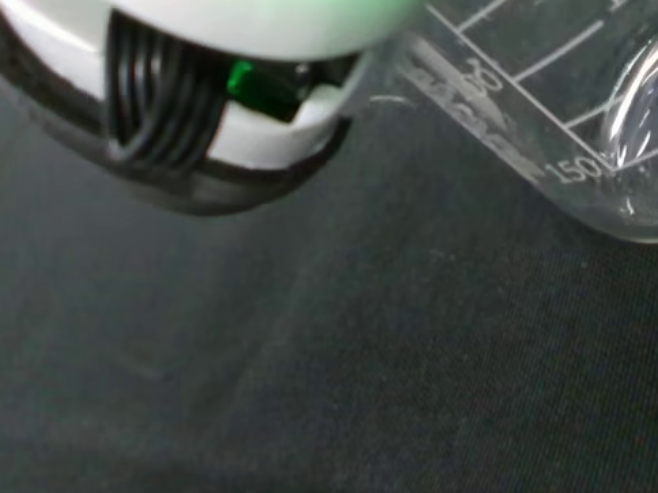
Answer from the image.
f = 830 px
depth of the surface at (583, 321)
4.8 in
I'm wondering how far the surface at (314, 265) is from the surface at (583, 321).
2.6 in
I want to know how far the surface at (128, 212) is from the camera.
10.1 in
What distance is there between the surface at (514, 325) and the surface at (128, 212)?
6.1 in
